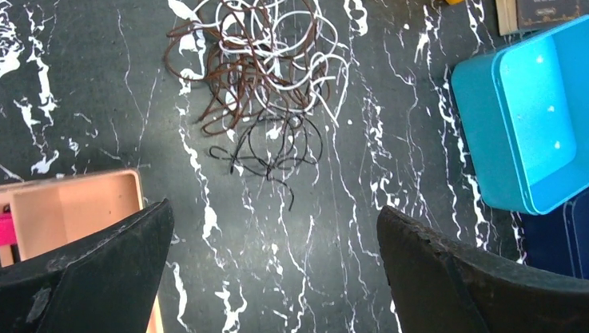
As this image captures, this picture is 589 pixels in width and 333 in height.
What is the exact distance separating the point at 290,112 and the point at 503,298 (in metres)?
0.28

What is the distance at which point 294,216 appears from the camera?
336 mm

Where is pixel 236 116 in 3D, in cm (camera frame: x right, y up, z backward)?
(-5.3, 4.4, -30.8)

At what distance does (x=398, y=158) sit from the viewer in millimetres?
380

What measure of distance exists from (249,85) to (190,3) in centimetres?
8.5

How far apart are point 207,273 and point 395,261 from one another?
0.22m

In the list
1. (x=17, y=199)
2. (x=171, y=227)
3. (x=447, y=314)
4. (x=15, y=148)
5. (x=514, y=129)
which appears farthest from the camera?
(x=514, y=129)

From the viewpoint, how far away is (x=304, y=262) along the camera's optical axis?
0.34 meters

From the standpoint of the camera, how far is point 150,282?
0.12 m

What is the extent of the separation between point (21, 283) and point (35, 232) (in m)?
0.17

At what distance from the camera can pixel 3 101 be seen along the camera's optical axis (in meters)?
0.24

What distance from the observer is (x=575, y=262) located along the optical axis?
0.41m

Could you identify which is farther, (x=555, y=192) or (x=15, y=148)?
(x=555, y=192)

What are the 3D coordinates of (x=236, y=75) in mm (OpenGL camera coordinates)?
(-53, 82, -308)

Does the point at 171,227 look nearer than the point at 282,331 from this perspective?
Yes

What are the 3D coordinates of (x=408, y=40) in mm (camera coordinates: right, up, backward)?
(123, 136, -378)

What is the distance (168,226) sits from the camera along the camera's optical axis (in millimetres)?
142

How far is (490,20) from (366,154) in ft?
0.78

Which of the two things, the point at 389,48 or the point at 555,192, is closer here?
the point at 389,48

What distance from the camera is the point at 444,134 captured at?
1.323ft

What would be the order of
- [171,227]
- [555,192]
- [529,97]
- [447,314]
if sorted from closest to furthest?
[447,314]
[171,227]
[555,192]
[529,97]

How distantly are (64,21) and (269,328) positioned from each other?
1.045ft

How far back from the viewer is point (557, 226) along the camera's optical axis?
417 mm
